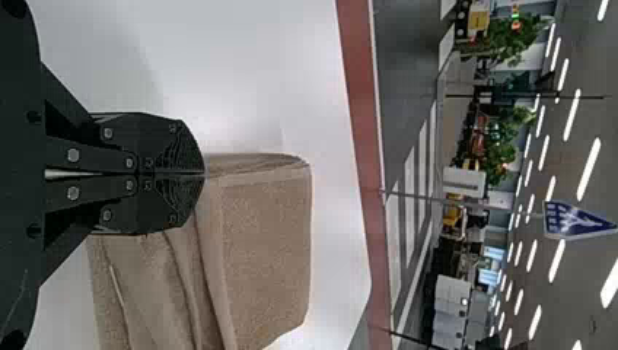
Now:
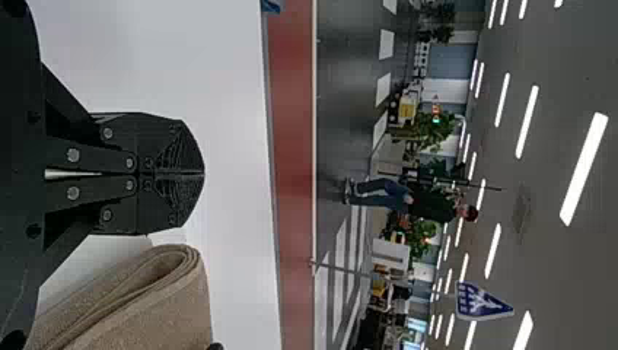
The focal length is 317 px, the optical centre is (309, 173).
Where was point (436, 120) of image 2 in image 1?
[516, 26]
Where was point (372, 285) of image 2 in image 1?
[444, 214]
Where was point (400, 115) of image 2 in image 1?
[469, 27]
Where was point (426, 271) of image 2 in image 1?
[503, 200]
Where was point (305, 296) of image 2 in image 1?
[377, 225]
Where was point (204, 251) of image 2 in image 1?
[283, 126]
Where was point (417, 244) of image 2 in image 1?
[493, 170]
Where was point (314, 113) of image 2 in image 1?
[371, 32]
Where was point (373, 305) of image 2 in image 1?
[446, 234]
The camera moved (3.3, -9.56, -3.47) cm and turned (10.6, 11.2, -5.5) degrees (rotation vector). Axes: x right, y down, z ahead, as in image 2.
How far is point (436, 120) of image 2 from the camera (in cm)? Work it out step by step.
In image 1: (516, 26)
Lens distortion: small
Without the rotation = (516, 26) rotated by (-10.6, -11.2, 5.5) degrees = (436, 117)
Shift in y = 117 − 120 = -3 px, too small to triangulate
Depth by eye ≈ 885.0 cm
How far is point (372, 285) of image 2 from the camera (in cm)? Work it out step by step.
In image 1: (444, 214)
Lens distortion: small
Without the rotation = (444, 214) rotated by (-10.6, -11.2, 5.5) degrees = (373, 281)
Shift in y = 281 − 285 = -4 px, too small to triangulate
Depth by eye ≈ 874.4 cm
